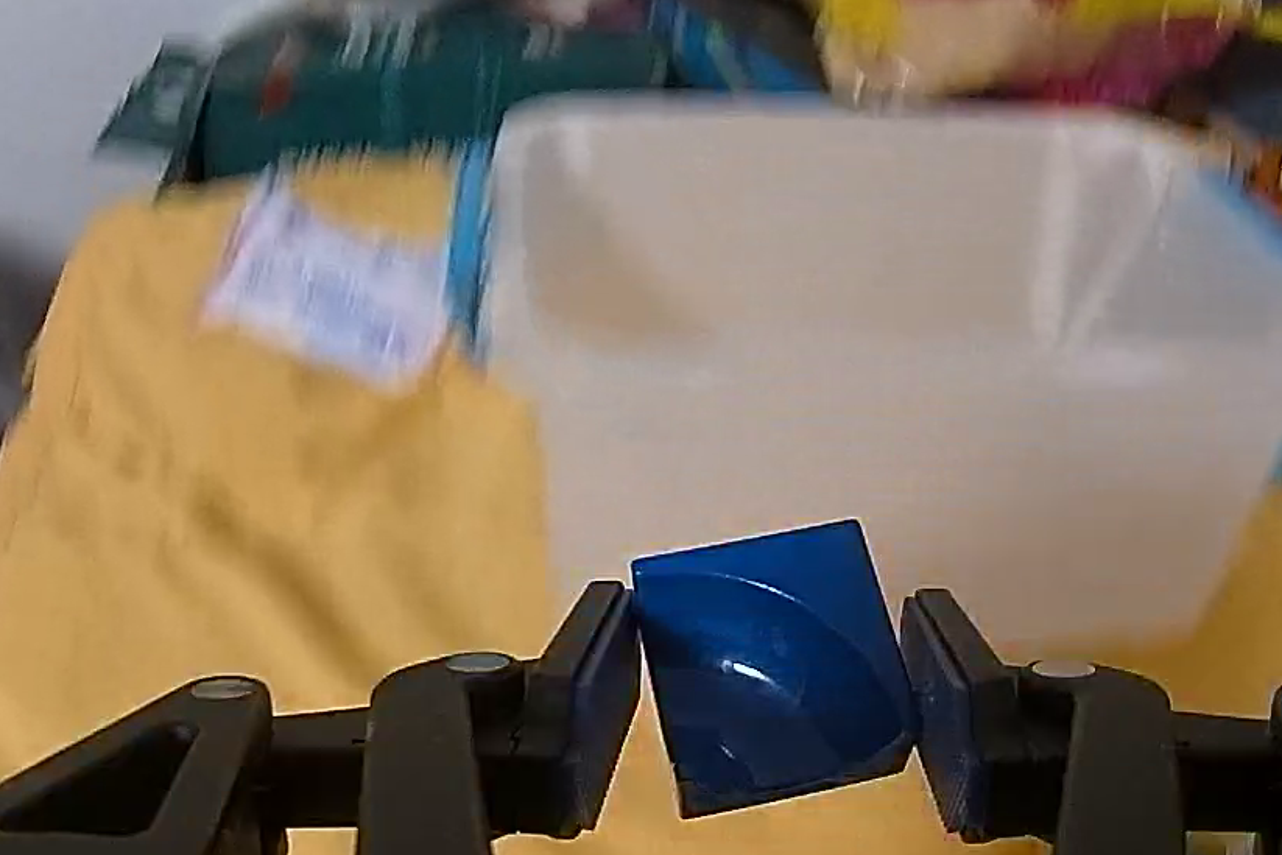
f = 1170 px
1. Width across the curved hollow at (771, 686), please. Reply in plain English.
Width-wise, the curved hollow at (771, 686) comes in at 3.0 centimetres.
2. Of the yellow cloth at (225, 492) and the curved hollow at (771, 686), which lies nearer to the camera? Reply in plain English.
Of the two, the yellow cloth at (225, 492) and the curved hollow at (771, 686), the one nearest the camera is the curved hollow.
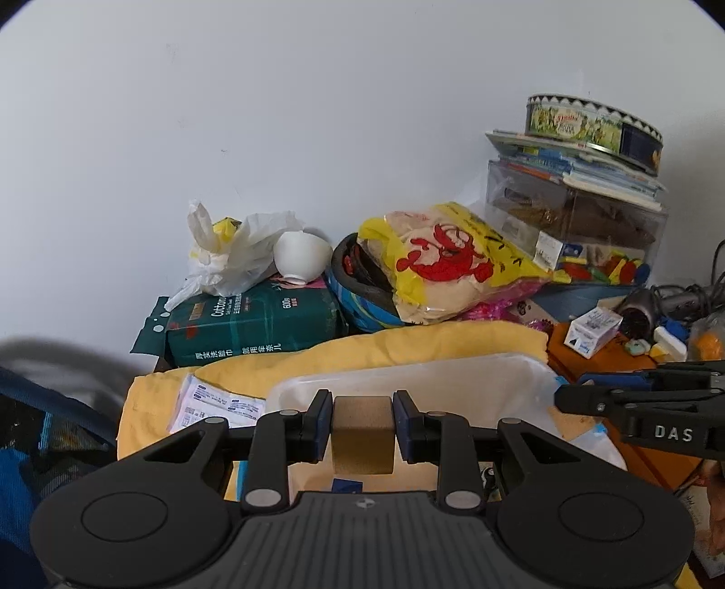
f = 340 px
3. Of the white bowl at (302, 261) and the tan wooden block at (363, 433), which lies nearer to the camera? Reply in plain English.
Of the two, the white bowl at (302, 261) and the tan wooden block at (363, 433), the one nearest the camera is the tan wooden block.
